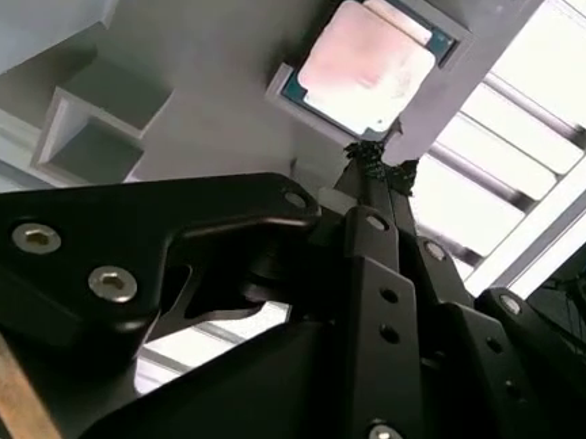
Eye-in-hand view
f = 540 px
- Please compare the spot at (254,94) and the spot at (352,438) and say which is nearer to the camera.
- the spot at (352,438)
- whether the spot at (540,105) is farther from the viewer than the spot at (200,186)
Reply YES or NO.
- YES
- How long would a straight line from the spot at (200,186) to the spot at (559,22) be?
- 0.18 metres
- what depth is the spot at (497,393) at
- 0.08 metres
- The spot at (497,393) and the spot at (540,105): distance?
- 0.19 metres
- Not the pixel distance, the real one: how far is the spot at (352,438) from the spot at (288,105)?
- 0.17 metres
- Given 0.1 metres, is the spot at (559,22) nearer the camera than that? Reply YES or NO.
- NO
